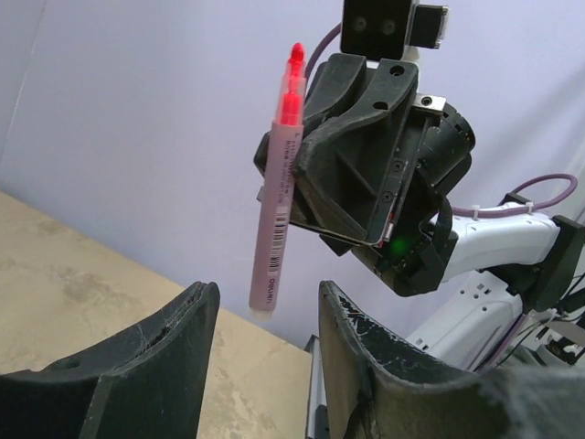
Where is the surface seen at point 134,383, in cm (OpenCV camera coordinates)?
(-2.7, 2.8, 6.6)

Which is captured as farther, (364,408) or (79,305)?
(79,305)

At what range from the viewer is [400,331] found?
0.80 meters

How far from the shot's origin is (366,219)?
19.8cm

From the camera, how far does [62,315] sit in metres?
0.54

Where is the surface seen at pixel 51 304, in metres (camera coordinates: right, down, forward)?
(-0.345, 0.121, 0.552)

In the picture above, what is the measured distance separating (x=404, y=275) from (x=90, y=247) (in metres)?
0.63

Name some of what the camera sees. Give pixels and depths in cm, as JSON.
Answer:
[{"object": "pen", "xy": [272, 220], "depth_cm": 14.4}]

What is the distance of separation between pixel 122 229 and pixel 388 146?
2.304ft

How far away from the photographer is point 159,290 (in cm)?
71.3

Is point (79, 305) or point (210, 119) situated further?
point (210, 119)

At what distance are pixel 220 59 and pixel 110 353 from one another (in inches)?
27.73

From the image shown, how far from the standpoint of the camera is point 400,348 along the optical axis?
0.285ft

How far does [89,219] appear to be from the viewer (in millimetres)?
788

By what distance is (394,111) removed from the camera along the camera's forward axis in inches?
8.18

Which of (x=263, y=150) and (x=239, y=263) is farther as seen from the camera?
(x=239, y=263)

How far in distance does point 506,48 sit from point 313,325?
24.31 inches

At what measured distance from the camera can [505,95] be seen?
69.6cm
